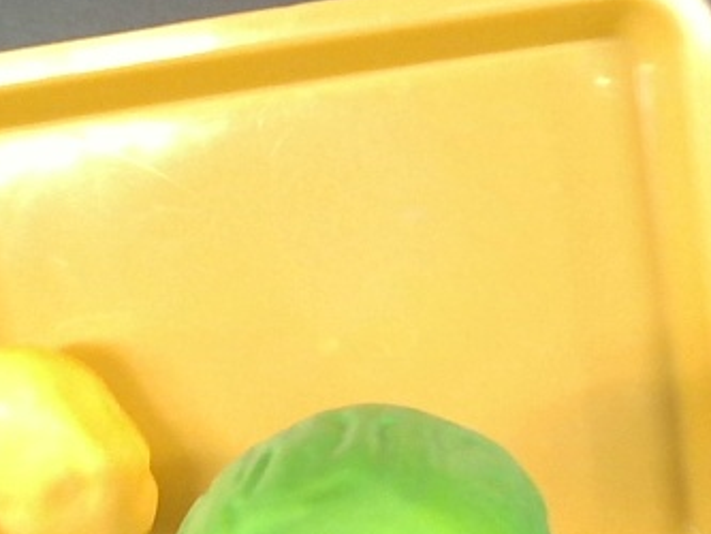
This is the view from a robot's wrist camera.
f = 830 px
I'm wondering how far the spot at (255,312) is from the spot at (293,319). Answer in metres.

about 0.016 m

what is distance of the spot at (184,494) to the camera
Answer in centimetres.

about 34.8 cm

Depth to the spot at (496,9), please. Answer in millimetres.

about 306 mm

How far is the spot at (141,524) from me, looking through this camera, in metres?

about 0.317 m

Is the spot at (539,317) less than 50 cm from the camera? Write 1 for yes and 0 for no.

1

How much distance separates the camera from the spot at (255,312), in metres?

about 0.341 m

